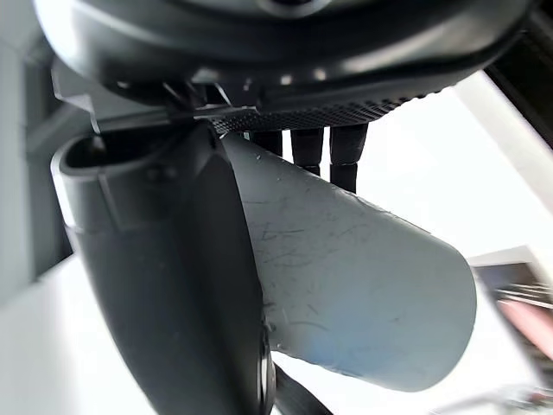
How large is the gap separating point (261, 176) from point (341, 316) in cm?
5.6

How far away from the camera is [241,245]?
6.8 centimetres

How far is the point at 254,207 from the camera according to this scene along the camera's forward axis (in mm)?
88

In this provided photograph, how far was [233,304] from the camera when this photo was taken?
0.063 meters

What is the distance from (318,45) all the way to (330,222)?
58 millimetres

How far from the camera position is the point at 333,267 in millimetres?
89

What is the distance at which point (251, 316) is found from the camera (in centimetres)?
7.1

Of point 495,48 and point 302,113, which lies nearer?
point 495,48

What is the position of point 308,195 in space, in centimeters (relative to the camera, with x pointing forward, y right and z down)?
(9.2, 0.9, -0.5)

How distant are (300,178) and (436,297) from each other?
6.4 cm

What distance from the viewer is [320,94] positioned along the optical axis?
5.2cm

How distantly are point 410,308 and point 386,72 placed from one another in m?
0.078

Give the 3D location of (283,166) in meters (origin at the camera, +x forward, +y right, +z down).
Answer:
(0.098, 0.001, -0.017)

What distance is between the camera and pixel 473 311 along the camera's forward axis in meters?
0.095

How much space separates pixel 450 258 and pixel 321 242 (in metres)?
0.049

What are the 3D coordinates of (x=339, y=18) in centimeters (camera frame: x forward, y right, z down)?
(4.1, 0.9, -3.0)

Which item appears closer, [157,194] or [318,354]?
[157,194]

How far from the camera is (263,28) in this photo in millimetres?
42

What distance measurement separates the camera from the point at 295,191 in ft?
0.301

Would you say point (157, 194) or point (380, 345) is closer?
point (157, 194)

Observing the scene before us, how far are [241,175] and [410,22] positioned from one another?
63 mm
